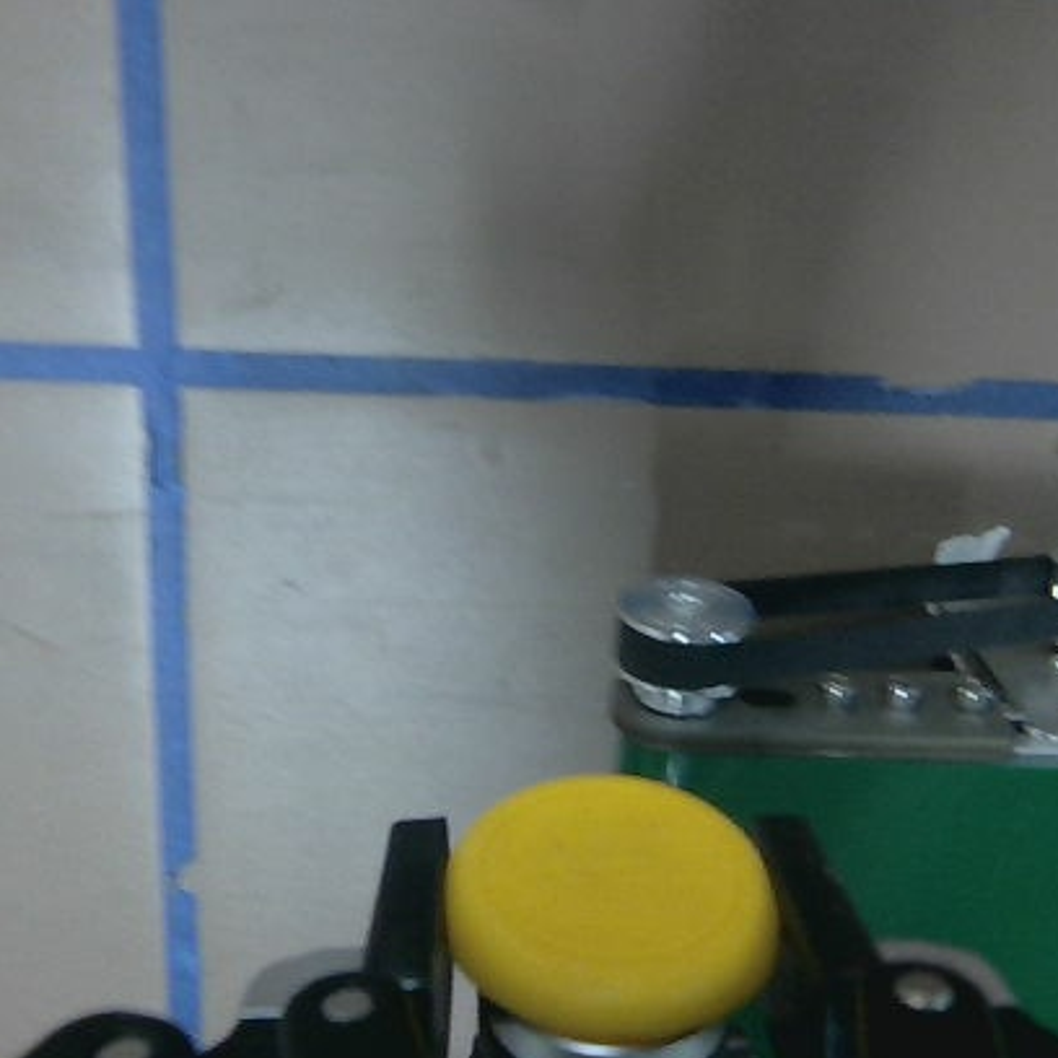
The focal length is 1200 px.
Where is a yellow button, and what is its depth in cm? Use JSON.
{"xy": [613, 914], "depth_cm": 13.7}
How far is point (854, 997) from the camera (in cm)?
11.4
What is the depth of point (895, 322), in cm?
28.9
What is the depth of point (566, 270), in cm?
28.5
